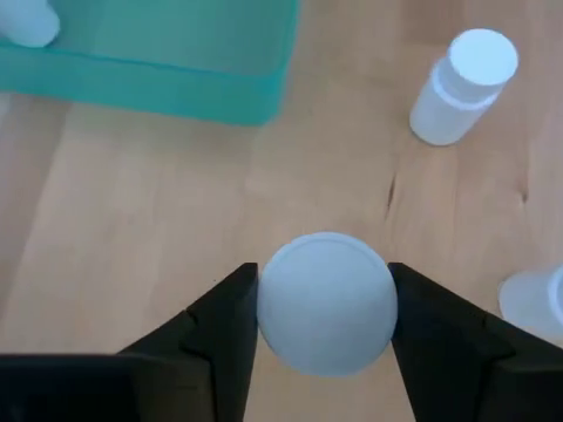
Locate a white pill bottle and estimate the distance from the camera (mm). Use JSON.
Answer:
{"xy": [327, 304], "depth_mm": 94}

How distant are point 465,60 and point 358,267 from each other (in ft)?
0.54

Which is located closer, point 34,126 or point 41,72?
point 41,72

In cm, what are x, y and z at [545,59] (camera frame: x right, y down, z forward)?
(19.7, -11.3, 28.4)

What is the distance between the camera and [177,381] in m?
0.05

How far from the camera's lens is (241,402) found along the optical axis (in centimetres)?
8.4

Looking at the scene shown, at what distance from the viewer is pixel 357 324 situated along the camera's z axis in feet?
0.30

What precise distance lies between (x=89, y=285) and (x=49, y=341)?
0.04 m

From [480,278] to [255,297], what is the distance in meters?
0.20

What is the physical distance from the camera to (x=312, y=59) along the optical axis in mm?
286

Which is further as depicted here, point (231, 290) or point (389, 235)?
point (389, 235)

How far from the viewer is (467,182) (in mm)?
259

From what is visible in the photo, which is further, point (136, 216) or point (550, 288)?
point (136, 216)

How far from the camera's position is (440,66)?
219mm

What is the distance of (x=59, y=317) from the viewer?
0.24 m

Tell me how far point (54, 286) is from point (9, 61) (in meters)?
0.14

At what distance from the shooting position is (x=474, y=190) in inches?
10.14

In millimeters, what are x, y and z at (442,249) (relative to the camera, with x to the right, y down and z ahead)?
(104, 25, 247)
